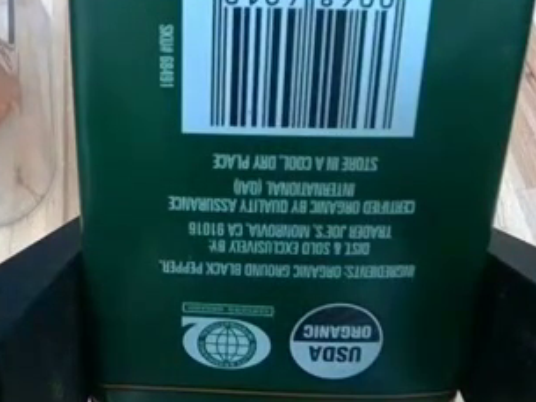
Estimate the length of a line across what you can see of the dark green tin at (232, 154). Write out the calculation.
Physical size ≈ 5.4 cm
Edge pixels: (78, 154), (505, 154)
Size in the image = 505 − 78 = 427 px
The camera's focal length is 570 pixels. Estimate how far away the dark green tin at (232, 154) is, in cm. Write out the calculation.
Distance = focal length × physical size / size in the image = 570 × 5.4 / 427 = 7.2 cm
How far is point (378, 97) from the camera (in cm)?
6.9
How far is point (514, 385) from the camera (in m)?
0.075
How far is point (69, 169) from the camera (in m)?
0.287
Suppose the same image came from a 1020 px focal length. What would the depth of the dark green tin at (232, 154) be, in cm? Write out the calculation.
Distance = focal length × physical size / size in the image = 1020 × 5.4 / 427 = 12.9 cm
